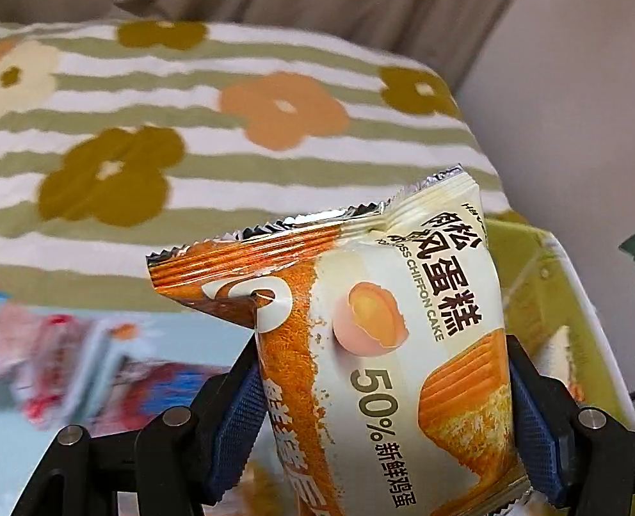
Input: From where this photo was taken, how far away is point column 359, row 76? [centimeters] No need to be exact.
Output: 99 cm
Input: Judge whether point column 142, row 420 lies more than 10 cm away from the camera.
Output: Yes
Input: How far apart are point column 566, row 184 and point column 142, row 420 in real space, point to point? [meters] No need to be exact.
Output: 0.97 m
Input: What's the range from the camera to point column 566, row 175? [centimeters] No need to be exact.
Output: 81 cm
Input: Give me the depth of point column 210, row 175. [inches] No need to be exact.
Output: 27 in
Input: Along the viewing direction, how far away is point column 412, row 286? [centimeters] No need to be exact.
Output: 9 cm
